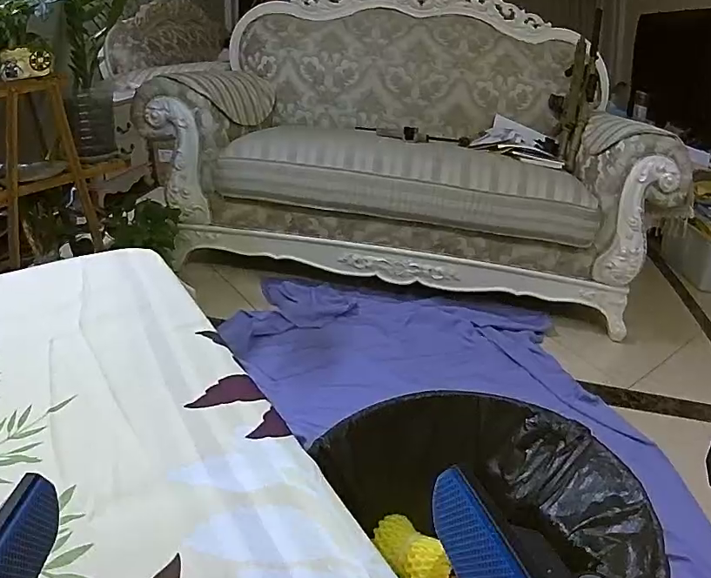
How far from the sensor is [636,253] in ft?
5.25

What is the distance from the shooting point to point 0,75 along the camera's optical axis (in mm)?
1126

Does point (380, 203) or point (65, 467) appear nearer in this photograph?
point (65, 467)

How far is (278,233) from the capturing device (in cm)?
177.7

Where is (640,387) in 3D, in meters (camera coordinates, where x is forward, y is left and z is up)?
(1.473, -0.903, -0.275)

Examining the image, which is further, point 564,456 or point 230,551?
point 564,456

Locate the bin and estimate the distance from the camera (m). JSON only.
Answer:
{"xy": [585, 475], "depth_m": 0.388}

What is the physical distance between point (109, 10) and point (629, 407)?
6.425 ft

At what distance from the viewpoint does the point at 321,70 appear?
2140mm

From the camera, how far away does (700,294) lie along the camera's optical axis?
223.2cm

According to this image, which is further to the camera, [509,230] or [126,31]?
[126,31]

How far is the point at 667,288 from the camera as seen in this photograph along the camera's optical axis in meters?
2.22

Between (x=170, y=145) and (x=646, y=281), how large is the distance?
6.952 feet

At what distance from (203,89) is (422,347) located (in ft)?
3.60

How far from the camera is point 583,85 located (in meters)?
1.89

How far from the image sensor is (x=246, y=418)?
28.8 cm

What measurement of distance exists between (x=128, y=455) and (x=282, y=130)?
1.74 m

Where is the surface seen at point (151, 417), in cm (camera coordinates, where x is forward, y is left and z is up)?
(27.9, 11.4, -7.2)

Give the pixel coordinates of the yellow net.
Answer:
[411,553]
